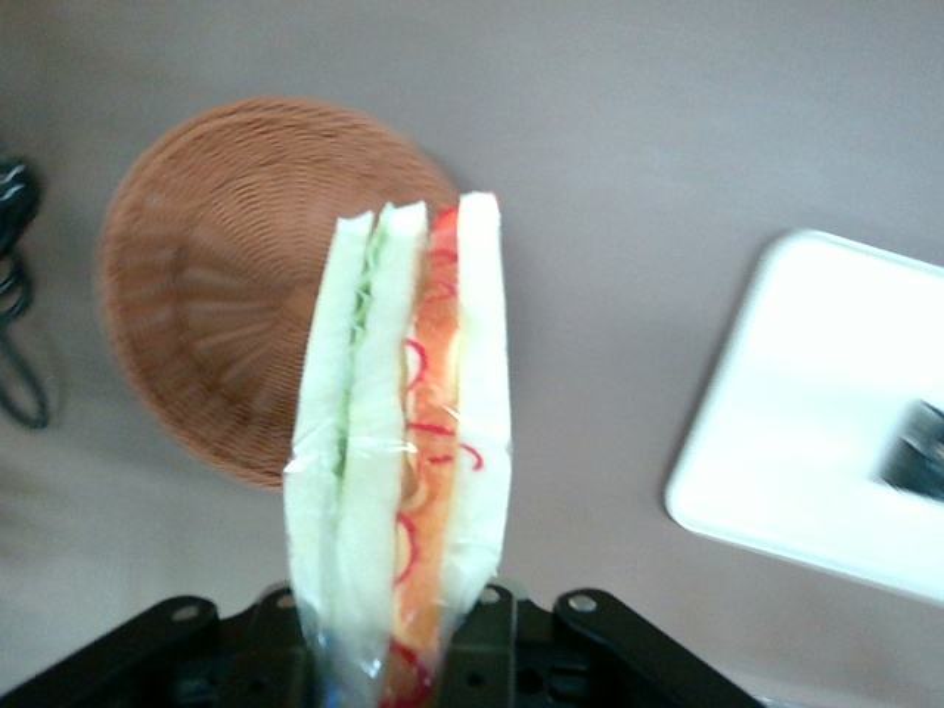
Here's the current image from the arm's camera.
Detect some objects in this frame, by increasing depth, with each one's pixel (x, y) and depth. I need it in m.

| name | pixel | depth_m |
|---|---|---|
| brown wicker basket | [216, 242] | 0.453 |
| white tray | [834, 339] | 0.454 |
| black cable | [16, 285] | 0.480 |

